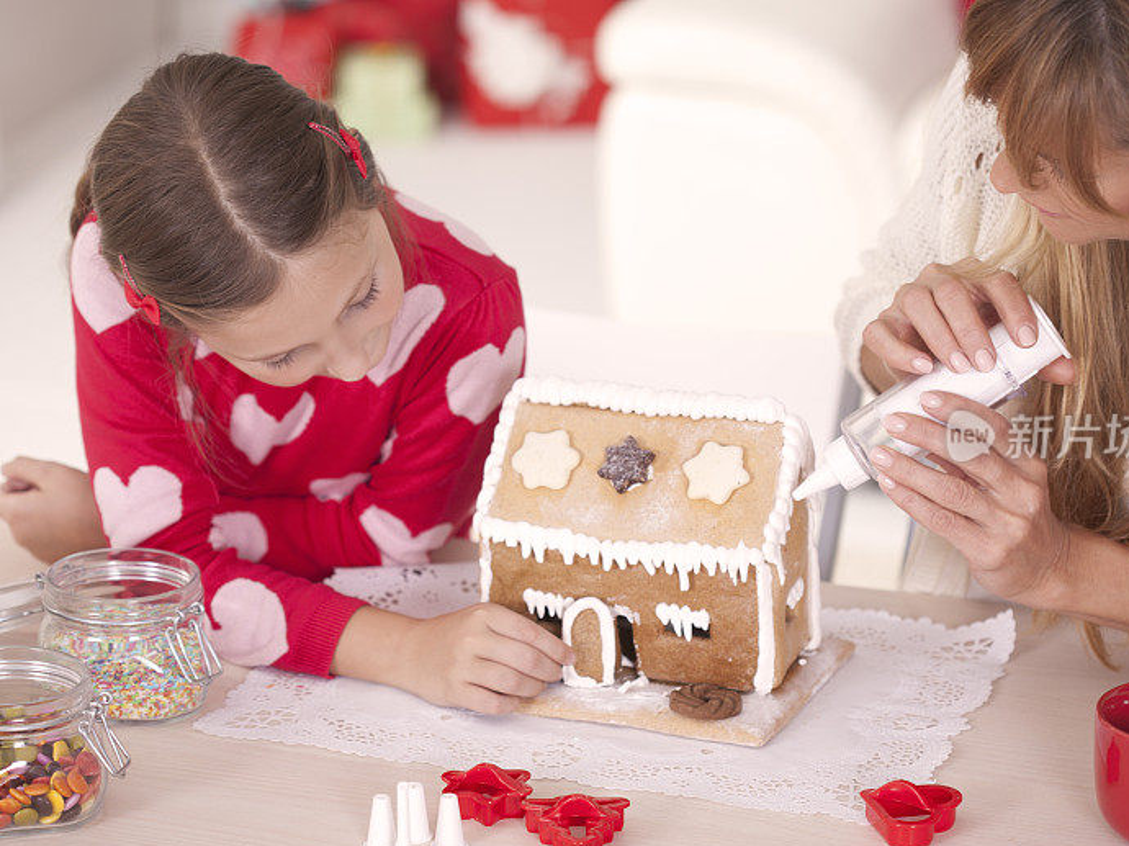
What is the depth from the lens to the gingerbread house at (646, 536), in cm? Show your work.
Edges: (474, 536), (815, 536)
Physical size parallel to the image plane ≈ 17.7 cm
Apparent size = 815 - 474 = 341 px
Focal length ≈ 2860 px
Depth = focal length * physical size / apparent size = 2860 * 17.7 / 341 = 148.5 cm
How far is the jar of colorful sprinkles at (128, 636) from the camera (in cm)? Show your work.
Edges: (37, 634), (211, 634)
Physical size parallel to the image plane ≈ 8.9 cm
Apparent size = 211 - 37 = 174 px
Depth = focal length * physical size / apparent size = 2860 * 8.9 / 174 = 146.3 cm
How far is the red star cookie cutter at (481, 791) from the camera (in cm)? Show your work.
Edges: (442, 791), (532, 791)
Physical size parallel to the image plane ≈ 4.3 cm
Apparent size = 532 - 442 = 90 px
Depth = focal length * physical size / apparent size = 2860 * 4.3 / 90 = 136.6 cm
